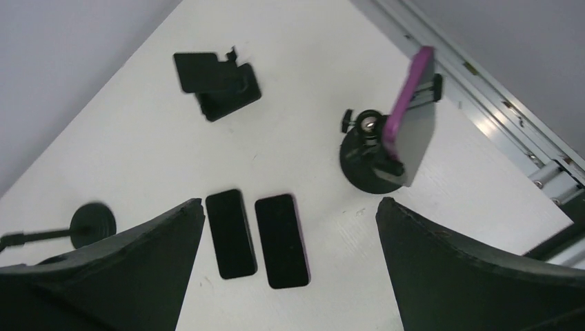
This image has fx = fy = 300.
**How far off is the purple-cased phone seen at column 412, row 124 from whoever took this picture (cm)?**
~21.8 cm.

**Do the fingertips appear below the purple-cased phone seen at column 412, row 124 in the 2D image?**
Yes.

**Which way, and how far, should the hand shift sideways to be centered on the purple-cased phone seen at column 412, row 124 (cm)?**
Right: 9.0 cm.

